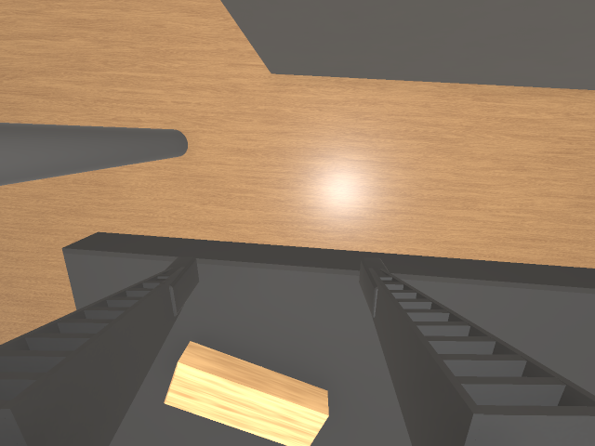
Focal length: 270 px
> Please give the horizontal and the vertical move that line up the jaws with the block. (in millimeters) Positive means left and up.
19, -77
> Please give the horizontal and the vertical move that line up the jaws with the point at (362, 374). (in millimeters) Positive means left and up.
-47, -76
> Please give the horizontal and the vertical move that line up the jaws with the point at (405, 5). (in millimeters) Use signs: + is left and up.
-150, 223
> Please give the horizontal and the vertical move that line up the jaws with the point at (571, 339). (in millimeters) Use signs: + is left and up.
-156, -45
